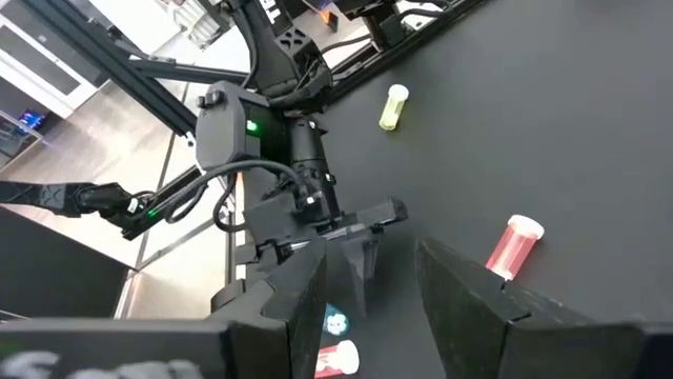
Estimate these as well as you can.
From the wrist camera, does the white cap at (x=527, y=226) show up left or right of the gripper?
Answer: Right, I think.
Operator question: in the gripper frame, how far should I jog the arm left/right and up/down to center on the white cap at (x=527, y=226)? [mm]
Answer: Go 142 millimeters to the right and 67 millimeters down.
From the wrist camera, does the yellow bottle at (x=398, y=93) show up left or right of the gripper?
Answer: Right, I think.
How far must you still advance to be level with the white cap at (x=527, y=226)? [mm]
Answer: 150 millimeters more.
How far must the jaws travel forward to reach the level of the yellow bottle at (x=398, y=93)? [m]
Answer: The yellow bottle at (x=398, y=93): 0.392 meters.
